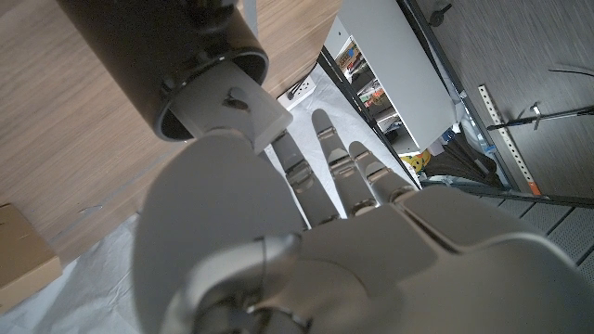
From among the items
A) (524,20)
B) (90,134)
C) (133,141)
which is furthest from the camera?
(524,20)

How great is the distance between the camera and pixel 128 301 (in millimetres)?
708

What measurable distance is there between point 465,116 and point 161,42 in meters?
2.34

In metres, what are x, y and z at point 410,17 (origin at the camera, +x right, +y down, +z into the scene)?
(0.886, -1.086, 1.559)

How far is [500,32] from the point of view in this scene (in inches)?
50.08

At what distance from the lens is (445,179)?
246.9 cm

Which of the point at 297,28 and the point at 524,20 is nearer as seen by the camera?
the point at 297,28

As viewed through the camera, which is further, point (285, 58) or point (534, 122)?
point (534, 122)

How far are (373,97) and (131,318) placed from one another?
197.2 cm

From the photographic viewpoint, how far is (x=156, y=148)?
1.443 ft

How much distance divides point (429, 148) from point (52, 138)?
2622 mm

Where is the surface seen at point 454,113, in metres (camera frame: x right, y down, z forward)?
(1.420, -0.486, 1.821)

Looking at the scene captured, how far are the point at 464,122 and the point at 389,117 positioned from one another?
0.68 meters

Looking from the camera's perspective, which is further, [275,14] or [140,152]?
[140,152]

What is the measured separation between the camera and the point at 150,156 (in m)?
0.45

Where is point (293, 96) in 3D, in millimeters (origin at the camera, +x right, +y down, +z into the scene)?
(1, -234, 685)

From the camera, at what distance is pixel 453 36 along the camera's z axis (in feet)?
4.84

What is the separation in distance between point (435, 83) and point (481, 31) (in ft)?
1.41

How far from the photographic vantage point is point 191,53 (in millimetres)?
119

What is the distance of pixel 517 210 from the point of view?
1.86m

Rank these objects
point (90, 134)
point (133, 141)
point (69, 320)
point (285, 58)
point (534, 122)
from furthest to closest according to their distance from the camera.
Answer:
point (534, 122)
point (69, 320)
point (285, 58)
point (133, 141)
point (90, 134)

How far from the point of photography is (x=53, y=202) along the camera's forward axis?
34.5cm

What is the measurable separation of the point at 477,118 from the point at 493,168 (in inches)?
19.82
